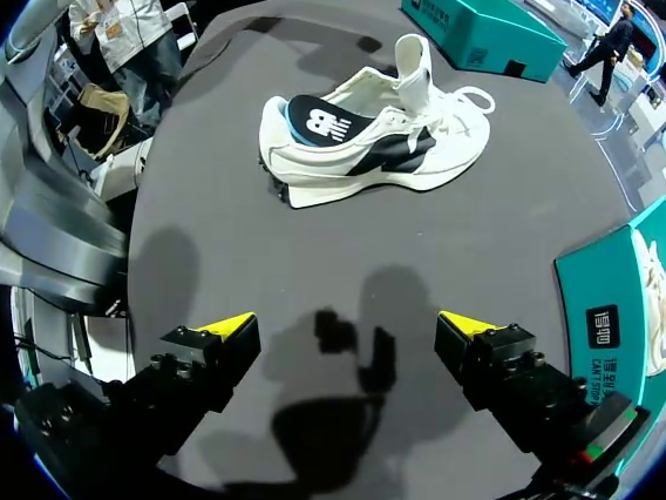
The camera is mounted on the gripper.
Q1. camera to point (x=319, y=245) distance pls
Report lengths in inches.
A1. 10.9 in.

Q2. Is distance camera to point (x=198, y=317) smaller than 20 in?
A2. Yes.

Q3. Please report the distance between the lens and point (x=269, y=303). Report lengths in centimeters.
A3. 26.4 cm.

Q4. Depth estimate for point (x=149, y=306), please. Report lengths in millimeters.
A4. 270 mm.

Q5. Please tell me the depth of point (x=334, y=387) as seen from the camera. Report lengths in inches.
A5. 9.2 in.

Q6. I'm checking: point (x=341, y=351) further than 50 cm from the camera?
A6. No.

